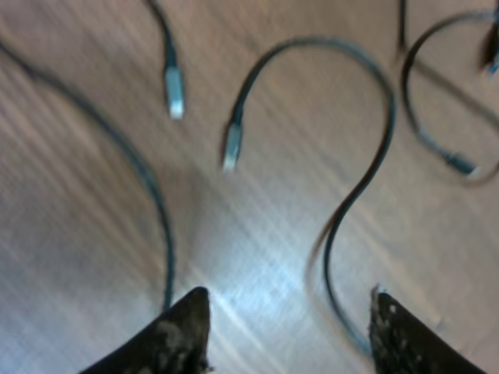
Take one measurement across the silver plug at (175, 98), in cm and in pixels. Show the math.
Real size ≈ 3.3 cm
Edges: (172, 66), (177, 118)
Size in pixels = √((177 − 172)² + (118 − 66)²) = 52 px
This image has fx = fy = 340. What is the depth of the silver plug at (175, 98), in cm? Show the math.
Distance = focal length × real size ÷ size in pixels = 340 × 3.3 ÷ 52 = 21.6 cm
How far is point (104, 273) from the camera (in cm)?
19.7
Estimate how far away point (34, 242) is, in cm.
18.6
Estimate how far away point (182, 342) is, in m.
0.072
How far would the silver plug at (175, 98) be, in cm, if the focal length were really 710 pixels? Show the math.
Distance = focal length × real size ÷ size in pixels = 710 × 3.3 ÷ 52 = 45.1 cm
